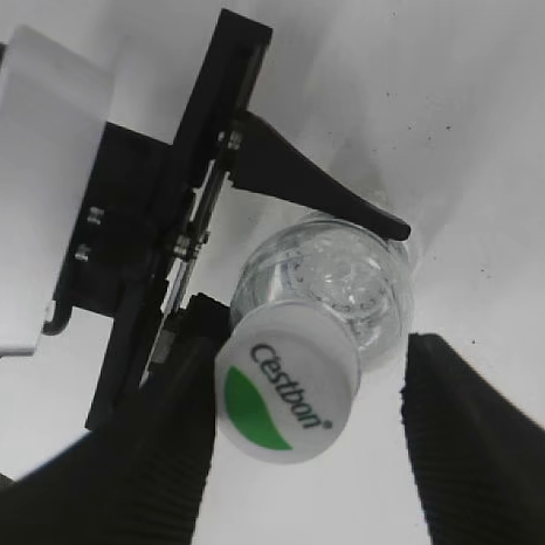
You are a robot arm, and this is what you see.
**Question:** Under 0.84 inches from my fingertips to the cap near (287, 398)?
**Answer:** yep

